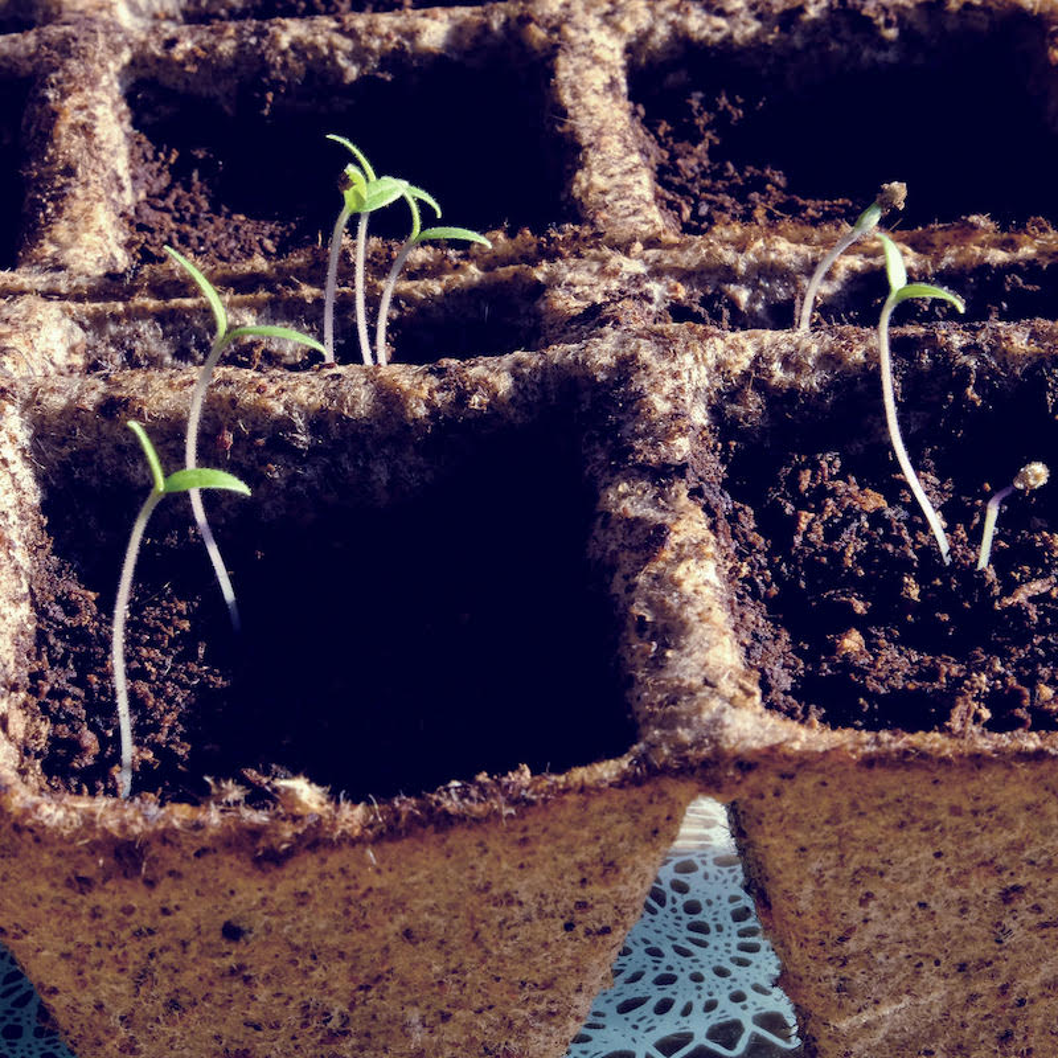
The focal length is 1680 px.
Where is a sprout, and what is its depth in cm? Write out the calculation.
Pixel: (197, 410)
Edges: (210, 283), (232, 624)
Size in pixels = √((232 − 210)² + (624 − 283)²) = 342 px
True size ≈ 2.6 cm
Depth = focal length × true size ÷ size in pixels = 1680 × 2.6 ÷ 342 = 12.8 cm
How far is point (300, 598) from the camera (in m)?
0.134
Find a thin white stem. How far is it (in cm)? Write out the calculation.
Pixel: (121, 640)
Edges: (118, 791), (152, 489)
Size in pixels = √((152 − 118)² + (791 − 489)²) = 304 px
True size ≈ 2.2 cm
Depth = focal length × true size ÷ size in pixels = 1680 × 2.2 ÷ 304 = 12.2 cm
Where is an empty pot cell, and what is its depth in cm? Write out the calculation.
Pixel: (329, 615)
Edges: (44, 620), (605, 610)
Size in pixels = √((605 − 44)² + (620 − 610)²) = 561 px
True size ≈ 4.4 cm
Depth = focal length × true size ÷ size in pixels = 1680 × 4.4 ÷ 561 = 13.2 cm
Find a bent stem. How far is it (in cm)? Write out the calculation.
Pixel: (128, 570)
Edges: (121, 795), (144, 430)
Size in pixels = √((144 − 121)² + (795 − 430)²) = 366 px
True size ≈ 2.6 cm
Depth = focal length × true size ÷ size in pixels = 1680 × 2.6 ÷ 366 = 11.9 cm
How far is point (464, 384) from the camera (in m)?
0.133
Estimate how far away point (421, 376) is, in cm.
13.4
